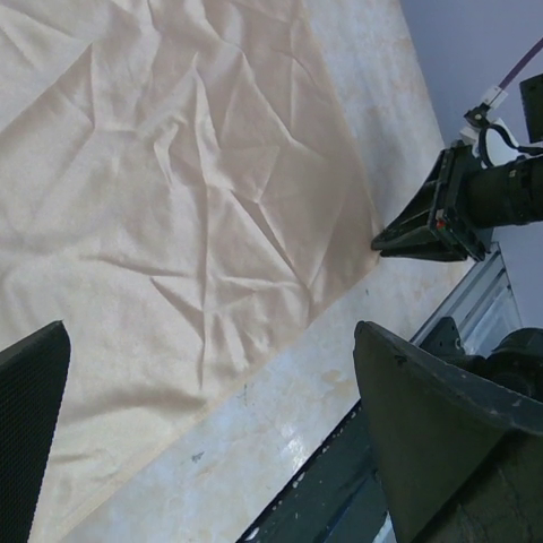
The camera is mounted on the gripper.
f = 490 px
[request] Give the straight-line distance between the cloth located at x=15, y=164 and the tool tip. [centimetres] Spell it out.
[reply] twenty-one centimetres
